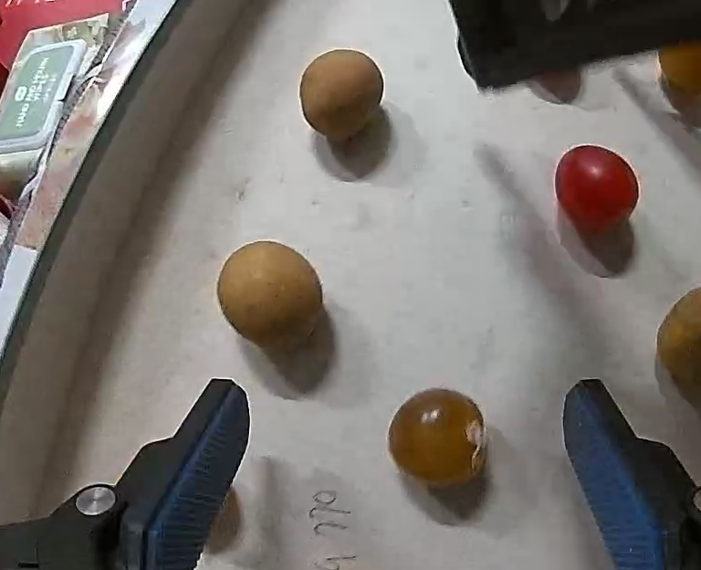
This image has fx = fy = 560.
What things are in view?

Two gripper fingers, several small round brown, amber and red fruit-like items, and a wipes-like packet at the top left.

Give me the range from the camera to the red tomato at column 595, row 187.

The depth of the red tomato at column 595, row 187 is 13.3 cm.

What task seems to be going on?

A gripper seems to be about to pick up a small round fruit-like item.

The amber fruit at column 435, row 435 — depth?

The distance from the camera to the amber fruit at column 435, row 435 is 12.1 cm.

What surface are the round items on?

A whitish surface with a raised edge

